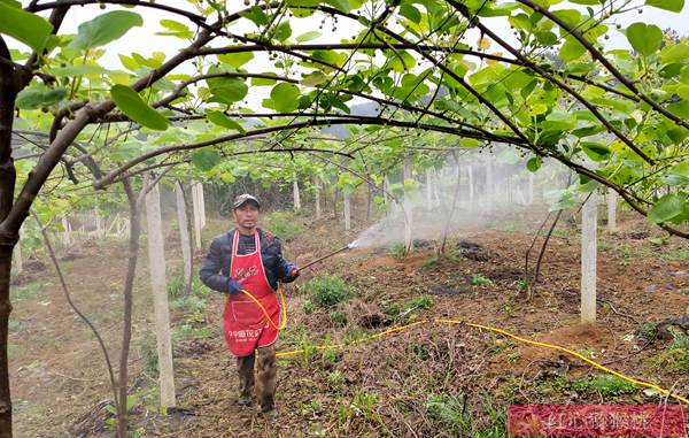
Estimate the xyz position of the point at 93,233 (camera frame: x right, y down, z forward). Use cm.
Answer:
(-828, 49, 1510)

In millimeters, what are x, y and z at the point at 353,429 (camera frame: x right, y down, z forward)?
(61, 1500, 3266)

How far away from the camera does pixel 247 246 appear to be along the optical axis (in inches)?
145

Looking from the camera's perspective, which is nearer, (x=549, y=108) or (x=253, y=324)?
(x=549, y=108)

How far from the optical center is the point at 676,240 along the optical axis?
6984mm

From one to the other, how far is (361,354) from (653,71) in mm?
3660

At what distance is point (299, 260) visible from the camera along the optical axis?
10055mm

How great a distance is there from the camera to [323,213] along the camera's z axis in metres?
16.6

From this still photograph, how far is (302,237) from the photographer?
504 inches

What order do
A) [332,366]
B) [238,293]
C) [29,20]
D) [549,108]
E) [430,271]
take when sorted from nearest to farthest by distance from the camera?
[29,20], [549,108], [238,293], [332,366], [430,271]

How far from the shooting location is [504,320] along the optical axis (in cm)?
444

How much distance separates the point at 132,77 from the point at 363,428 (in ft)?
9.77

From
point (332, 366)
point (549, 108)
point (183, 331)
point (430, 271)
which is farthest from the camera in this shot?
point (430, 271)

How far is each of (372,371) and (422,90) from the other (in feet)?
10.7

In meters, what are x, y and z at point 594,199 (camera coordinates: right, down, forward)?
(2.07, -0.16, 3.79)

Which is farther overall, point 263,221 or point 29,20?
point 263,221

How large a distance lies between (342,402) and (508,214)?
12.4m

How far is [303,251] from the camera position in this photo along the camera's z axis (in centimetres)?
1108

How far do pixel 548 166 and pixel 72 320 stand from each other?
57.9 feet

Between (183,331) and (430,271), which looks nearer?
(183,331)

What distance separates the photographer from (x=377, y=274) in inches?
288

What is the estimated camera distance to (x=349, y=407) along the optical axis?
3.42 meters

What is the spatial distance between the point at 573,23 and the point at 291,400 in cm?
366
